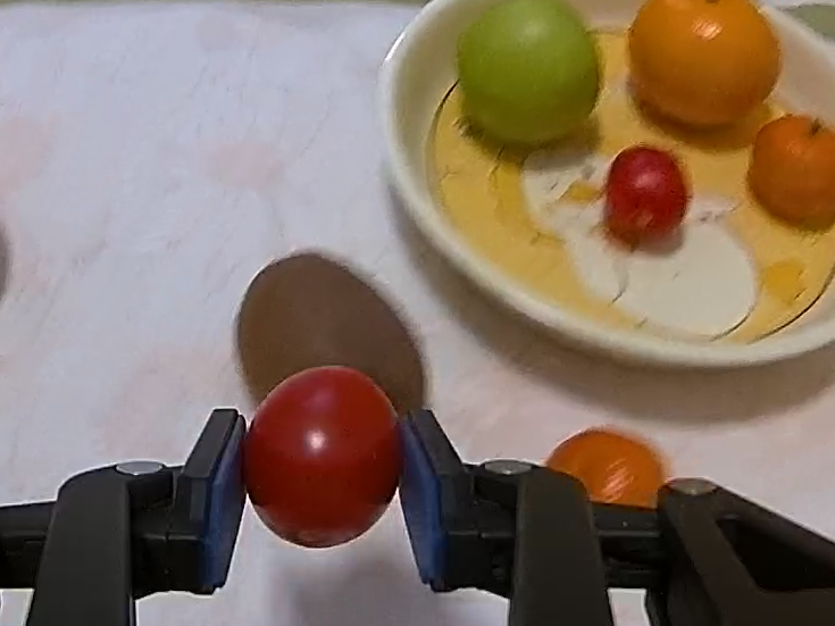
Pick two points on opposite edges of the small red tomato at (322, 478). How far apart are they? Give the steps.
Real size ≈ 2.9 cm
Endpoints: (322, 367), (322, 545)
Size in pixels = 545 - 367 = 178 px
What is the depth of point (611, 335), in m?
0.22
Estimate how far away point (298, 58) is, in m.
0.35
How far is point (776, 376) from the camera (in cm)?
24.6
